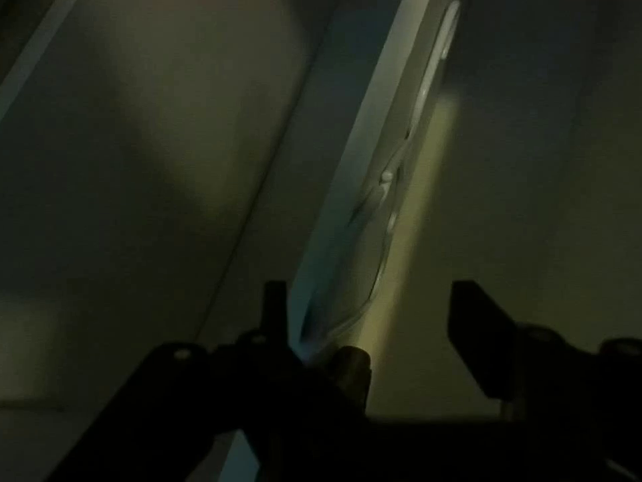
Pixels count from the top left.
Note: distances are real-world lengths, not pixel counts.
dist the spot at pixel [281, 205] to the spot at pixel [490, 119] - 32 centimeters
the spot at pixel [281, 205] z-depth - 67 centimeters
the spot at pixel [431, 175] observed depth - 70 centimeters
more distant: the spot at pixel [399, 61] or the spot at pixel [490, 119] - the spot at pixel [490, 119]
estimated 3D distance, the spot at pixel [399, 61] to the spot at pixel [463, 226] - 46 centimeters
